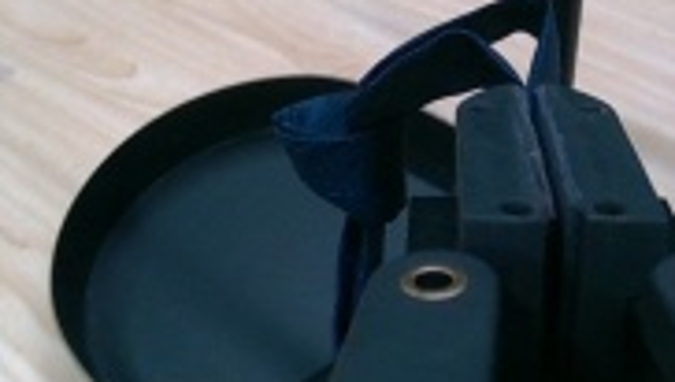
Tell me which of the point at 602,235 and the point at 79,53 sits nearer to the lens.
The point at 602,235.

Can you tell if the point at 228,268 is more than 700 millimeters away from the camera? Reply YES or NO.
NO.

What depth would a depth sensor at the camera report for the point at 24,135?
393 millimeters.

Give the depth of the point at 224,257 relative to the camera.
328 millimeters.

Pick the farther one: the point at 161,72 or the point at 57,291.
The point at 161,72.

